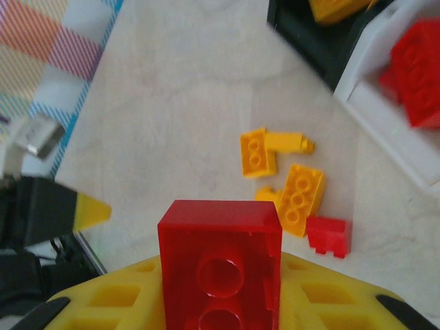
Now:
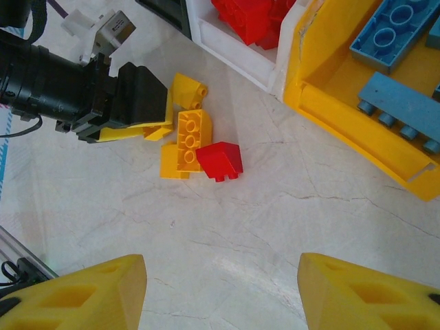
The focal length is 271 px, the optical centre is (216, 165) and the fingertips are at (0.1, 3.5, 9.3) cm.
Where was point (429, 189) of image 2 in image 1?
out of view
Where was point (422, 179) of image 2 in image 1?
out of view
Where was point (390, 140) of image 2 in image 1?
out of view
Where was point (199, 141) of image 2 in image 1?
[310, 206]
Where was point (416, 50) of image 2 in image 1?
out of view
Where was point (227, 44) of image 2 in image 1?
[387, 118]
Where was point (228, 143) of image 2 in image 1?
[347, 221]
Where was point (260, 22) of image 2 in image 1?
out of view
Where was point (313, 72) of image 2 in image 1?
out of view
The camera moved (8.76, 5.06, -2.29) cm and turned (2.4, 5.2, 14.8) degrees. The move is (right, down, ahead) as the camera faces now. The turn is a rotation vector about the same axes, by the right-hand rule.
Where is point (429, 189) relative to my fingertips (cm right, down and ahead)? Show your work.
Match in image 1: out of view, so can't triangulate
Estimated depth ≈ 16.0 cm
Right of the camera = (x - centre x) * depth / focal length = (429 - 216) * 16.0 / 271 = 12.6 cm
Down from the camera = (y - centre y) * depth / focal length = (189 - 165) * 16.0 / 271 = 1.4 cm
From the fingertips = (right, down, depth) - fingertips = (12.6, 1.4, 16.0) - (0.1, 3.5, 9.3) = (12.5, -2.1, 6.7) cm
If I closed now, would that point be between the fingertips? no
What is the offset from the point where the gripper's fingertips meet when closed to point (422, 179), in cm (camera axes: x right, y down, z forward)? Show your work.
Match in image 1: out of view, so can't triangulate
Estimated depth ≈ 16.0 cm
Right of the camera = (x - centre x) * depth / focal length = (422 - 216) * 16.0 / 271 = 12.2 cm
Down from the camera = (y - centre y) * depth / focal length = (179 - 165) * 16.0 / 271 = 0.8 cm
From the fingertips = (right, down, depth) - fingertips = (12.2, 0.8, 16.0) - (0.1, 3.5, 9.3) = (12.1, -2.7, 6.7) cm
If I closed now, would that point be between the fingertips? no
